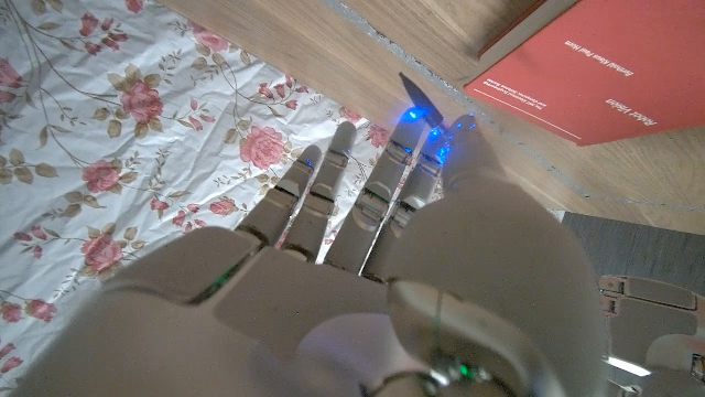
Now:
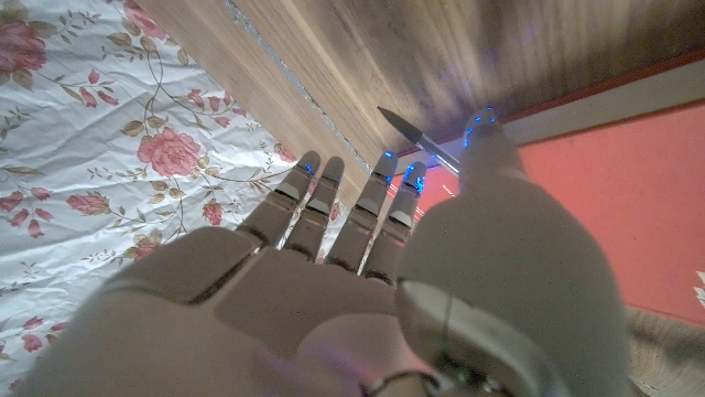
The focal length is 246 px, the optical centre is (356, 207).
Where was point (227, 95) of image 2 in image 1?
[288, 78]
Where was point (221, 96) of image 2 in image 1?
[284, 81]
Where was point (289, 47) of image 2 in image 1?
out of view
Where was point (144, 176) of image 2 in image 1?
[250, 174]
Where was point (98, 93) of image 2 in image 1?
[200, 116]
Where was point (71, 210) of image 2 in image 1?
[214, 215]
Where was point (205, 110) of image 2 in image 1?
[275, 100]
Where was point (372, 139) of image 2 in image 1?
[451, 44]
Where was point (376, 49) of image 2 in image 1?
out of view
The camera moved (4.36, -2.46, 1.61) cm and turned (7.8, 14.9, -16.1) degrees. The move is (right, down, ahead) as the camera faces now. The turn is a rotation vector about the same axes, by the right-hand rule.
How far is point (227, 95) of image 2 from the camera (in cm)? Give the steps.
Same point in image 1: (288, 78)
Lens distortion: small, but non-square pixels can throw off triangulation
Estimated depth ≈ 46.4 cm
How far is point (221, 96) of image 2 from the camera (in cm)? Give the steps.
Same point in image 1: (284, 81)
Lens distortion: small, but non-square pixels can throw off triangulation
Estimated depth ≈ 46.0 cm
